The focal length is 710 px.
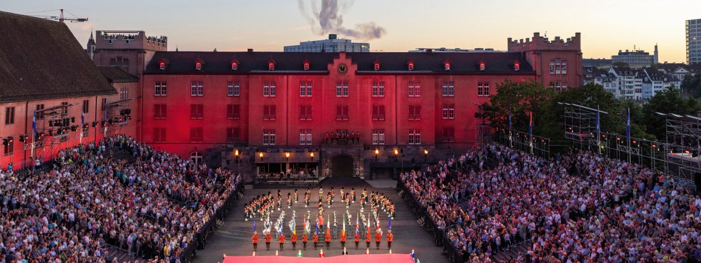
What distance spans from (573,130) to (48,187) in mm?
39113

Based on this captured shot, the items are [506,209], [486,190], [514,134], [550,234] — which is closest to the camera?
[550,234]

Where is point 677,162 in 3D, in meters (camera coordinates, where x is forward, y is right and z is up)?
(43.12, 19.80, -1.87)

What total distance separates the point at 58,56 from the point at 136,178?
15286 mm

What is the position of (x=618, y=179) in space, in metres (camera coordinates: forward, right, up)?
(41.12, 15.47, -2.80)

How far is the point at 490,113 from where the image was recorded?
76846 millimetres

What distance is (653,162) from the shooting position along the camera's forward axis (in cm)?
4862

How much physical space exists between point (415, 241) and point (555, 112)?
70.1 ft

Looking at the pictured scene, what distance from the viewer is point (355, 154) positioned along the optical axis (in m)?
79.3

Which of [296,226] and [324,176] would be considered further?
[324,176]

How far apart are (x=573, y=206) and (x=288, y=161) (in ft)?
140

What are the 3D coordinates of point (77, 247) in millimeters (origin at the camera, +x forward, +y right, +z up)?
(35720, -13734, -5818)

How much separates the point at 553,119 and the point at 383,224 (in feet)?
65.4

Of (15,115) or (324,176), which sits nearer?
(15,115)

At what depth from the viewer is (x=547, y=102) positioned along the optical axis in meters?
70.3

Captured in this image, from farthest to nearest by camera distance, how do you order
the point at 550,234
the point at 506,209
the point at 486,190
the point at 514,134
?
1. the point at 514,134
2. the point at 486,190
3. the point at 506,209
4. the point at 550,234

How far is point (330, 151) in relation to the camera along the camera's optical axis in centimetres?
7931

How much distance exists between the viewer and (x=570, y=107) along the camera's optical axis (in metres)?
60.4

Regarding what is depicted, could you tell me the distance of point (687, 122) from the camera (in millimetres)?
40380

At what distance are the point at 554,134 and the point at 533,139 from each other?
167 inches

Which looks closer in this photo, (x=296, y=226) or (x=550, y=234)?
(x=550, y=234)

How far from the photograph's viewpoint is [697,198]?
33.5 metres

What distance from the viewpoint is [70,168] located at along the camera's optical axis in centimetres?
4901
